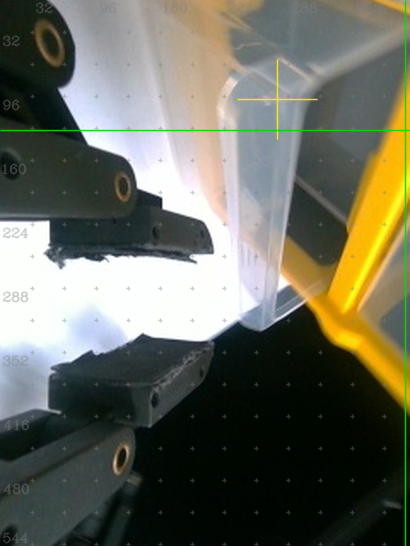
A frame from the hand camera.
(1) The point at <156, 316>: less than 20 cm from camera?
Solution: no
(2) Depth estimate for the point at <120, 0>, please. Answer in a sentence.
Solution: In camera coordinates, the point at <120, 0> has a depth of 14.1 cm.
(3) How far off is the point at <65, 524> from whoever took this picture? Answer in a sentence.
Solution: The point at <65, 524> has a depth from the camera of 5.6 cm.
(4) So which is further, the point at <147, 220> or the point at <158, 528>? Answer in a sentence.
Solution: Comparing the point at <147, 220> with the point at <158, 528>, the object at greater depth is the point at <158, 528>.
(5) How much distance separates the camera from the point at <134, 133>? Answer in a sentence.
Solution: In camera coordinates, the point at <134, 133> has a depth of 18.5 cm.
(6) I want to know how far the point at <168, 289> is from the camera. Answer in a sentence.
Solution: The distance from the camera to the point at <168, 289> is 30.1 cm.
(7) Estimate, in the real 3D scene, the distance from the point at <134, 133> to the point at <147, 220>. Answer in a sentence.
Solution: Taking depth into account, the point at <134, 133> and the point at <147, 220> are 12.8 cm apart.
